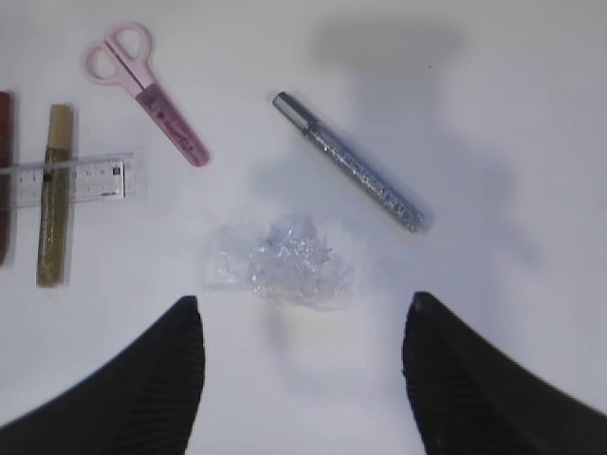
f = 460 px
The gold glue stick located at (x=53, y=194), the crumpled plastic sheet located at (x=285, y=261): which is nearer to the fingertips?
1. the gold glue stick
2. the crumpled plastic sheet
2.
Along the viewing direction, how far away is the silver glitter glue pen located at (x=351, y=161)?
1. 167mm
2. 952mm
3. 298mm
4. 532mm
3.
What is the pink scissors located at (x=147, y=90)'s position relative to the fingertips, in the tool frame?
1. left: 103mm, up: 14mm, forward: 238mm
2. right: 103mm, up: 14mm, forward: 238mm
1.
quick check: the silver glitter glue pen located at (x=351, y=161) left or right of the tool tip
1. right
2. left
1.
